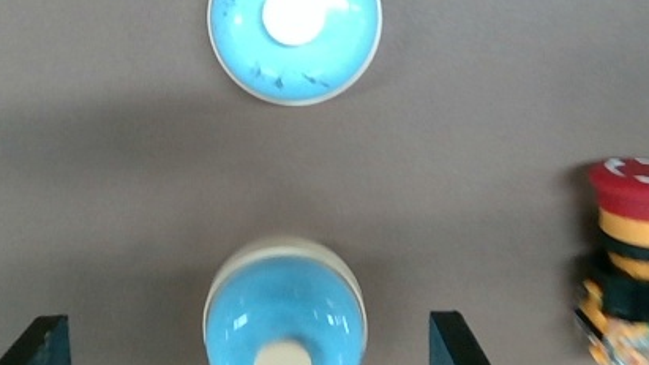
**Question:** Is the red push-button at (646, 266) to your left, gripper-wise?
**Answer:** No

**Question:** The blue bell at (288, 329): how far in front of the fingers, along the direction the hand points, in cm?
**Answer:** 3.3

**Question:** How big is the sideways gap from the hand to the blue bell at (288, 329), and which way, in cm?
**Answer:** right: 1.1

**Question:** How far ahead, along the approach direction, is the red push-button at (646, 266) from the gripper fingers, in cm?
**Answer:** 4.2

